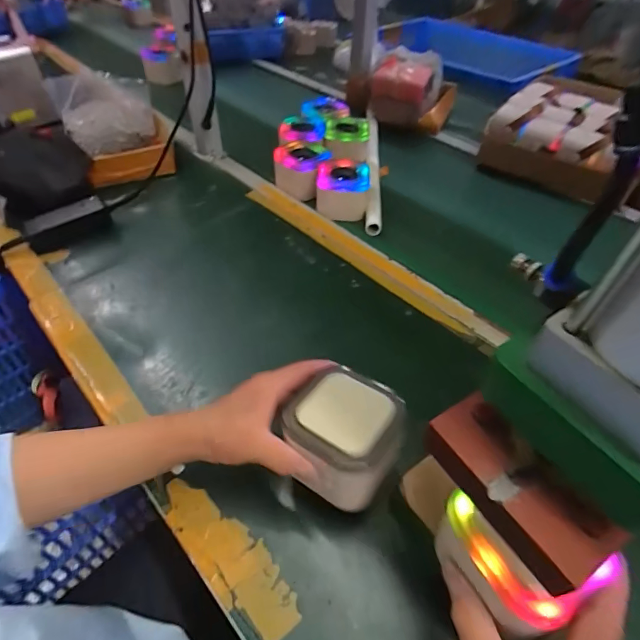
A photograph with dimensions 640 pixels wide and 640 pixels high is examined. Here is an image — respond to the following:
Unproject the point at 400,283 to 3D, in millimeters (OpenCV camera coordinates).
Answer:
(117, -54, 595)

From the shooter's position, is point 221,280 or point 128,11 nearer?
point 221,280

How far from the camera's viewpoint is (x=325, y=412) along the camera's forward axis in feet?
1.092

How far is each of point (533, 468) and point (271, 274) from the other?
1.465 ft

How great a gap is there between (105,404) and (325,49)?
1385 mm

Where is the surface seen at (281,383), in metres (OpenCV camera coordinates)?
(-0.034, 0.056, 0.355)

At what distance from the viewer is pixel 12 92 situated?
32.41 inches

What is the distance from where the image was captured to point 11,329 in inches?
31.47

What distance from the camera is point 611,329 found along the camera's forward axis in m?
0.173

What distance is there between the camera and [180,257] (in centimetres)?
61.3

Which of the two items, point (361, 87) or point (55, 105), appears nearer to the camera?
point (55, 105)

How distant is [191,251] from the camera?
0.620 meters

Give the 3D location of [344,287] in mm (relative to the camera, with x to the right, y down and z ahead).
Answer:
(35, -47, 590)

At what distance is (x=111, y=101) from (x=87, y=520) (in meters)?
0.720

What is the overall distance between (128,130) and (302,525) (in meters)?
0.753

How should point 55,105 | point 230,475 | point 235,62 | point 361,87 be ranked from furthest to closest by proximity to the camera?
point 235,62 → point 361,87 → point 55,105 → point 230,475

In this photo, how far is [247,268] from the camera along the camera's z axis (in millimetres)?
603

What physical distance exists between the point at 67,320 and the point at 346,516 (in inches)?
16.71

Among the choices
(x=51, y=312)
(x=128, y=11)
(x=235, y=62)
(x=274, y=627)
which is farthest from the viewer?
(x=128, y=11)

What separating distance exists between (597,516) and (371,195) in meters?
0.602

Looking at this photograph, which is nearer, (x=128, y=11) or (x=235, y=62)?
(x=235, y=62)

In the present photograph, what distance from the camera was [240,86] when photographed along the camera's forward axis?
1.124 meters

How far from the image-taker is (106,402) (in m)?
0.445
